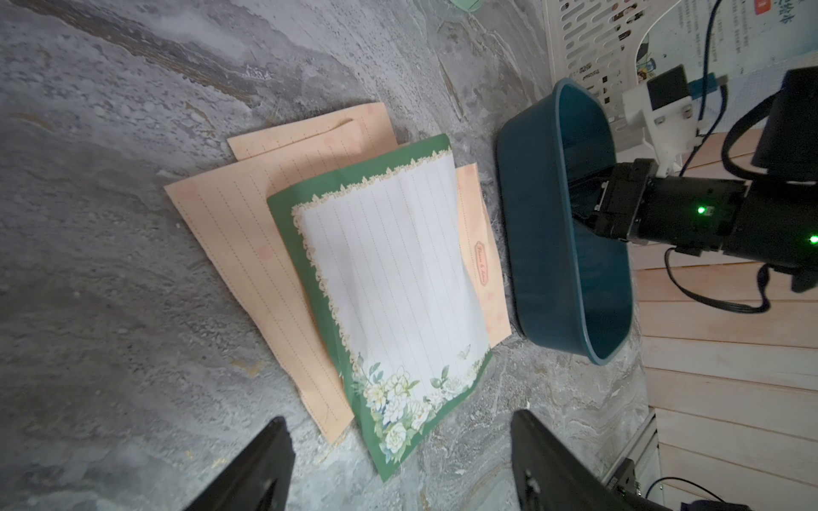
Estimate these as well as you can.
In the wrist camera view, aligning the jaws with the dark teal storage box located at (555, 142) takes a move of 12.2 centimetres right and 6.4 centimetres up.
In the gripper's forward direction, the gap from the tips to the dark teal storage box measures 18.1 centimetres.
